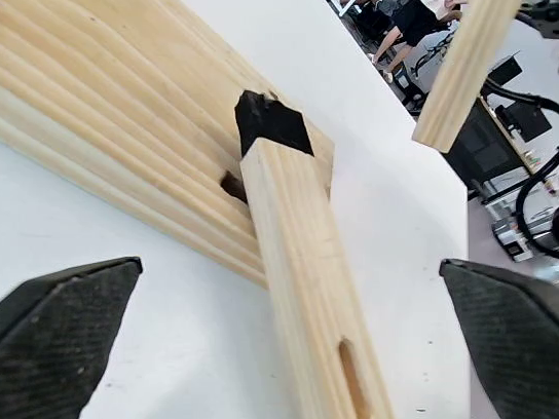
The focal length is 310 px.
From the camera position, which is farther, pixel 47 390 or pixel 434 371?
pixel 434 371

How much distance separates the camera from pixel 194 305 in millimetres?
145

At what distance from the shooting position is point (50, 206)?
128 mm

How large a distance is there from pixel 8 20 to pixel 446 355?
1.171 feet

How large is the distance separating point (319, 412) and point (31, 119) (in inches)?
6.15

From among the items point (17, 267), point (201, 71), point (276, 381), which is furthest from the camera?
point (201, 71)

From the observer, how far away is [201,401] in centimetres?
12.4

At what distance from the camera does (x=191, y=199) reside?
5.82 inches

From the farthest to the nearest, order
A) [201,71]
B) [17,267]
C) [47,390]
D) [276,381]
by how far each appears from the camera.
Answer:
[201,71] → [276,381] → [17,267] → [47,390]

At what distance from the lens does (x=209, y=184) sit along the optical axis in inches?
6.30

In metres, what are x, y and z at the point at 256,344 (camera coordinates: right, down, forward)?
(-0.012, 0.069, 0.153)

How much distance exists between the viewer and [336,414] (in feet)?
0.355

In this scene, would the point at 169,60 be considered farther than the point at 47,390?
Yes

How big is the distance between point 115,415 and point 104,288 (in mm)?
63

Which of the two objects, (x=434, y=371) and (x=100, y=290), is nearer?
(x=100, y=290)

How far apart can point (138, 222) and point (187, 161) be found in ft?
0.124

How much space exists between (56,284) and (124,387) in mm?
72

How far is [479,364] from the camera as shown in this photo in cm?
7.4

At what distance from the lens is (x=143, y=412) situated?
0.363ft

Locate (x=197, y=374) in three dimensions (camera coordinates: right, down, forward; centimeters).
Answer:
(-3.5, 7.1, 12.9)

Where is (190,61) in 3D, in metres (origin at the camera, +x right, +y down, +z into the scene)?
(-0.055, -0.091, 0.204)

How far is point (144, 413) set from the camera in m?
0.111

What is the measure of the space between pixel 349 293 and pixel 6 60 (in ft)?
0.555
